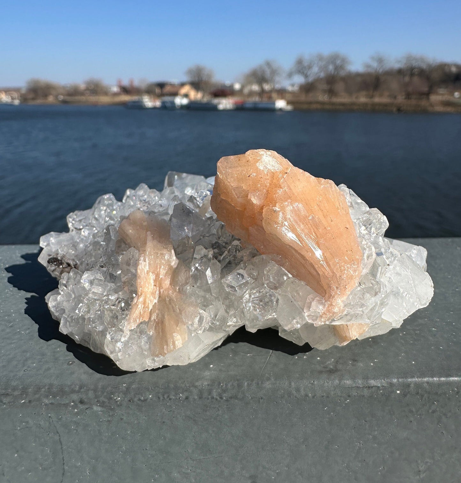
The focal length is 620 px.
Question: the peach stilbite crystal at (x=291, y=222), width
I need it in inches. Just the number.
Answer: 1.0

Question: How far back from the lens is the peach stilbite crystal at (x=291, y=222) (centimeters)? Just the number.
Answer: 15.9

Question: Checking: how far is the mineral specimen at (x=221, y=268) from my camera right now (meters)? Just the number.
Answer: 0.178

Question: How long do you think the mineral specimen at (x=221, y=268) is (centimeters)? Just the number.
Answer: 10.2

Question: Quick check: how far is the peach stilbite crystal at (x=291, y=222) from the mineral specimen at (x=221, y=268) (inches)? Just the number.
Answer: 1.1

